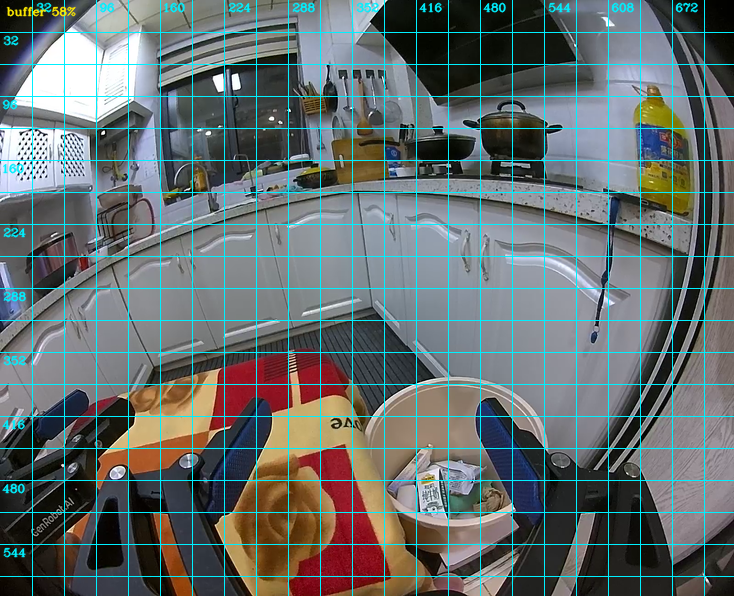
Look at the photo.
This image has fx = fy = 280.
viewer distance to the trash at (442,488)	0.437 m
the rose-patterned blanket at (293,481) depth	0.254 m
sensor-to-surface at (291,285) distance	1.426 m
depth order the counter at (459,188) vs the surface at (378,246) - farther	The surface at (378,246)
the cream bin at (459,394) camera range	0.463 m
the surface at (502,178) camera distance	0.539 m
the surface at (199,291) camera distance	1.255 m
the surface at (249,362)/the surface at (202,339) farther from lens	The surface at (202,339)
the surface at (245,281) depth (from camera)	1.327 m
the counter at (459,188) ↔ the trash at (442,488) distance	0.618 m
